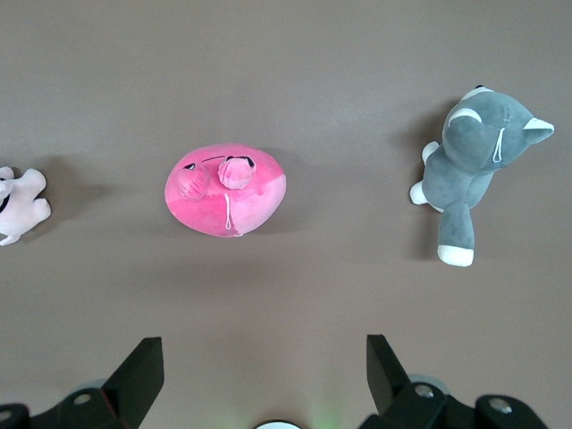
What's the depth of the point at (x=60, y=355) in this frame, in meters?
Approximately 0.690 meters.
Depth reading at the point at (x=223, y=344), in meters?
Roughly 0.680 meters.
How far off is the point at (x=15, y=160) from whoever took this picture, in meters?
0.628 meters from the camera.
Please verify whether the lens is less than 0.37 meters from the point at (x=371, y=59).
no
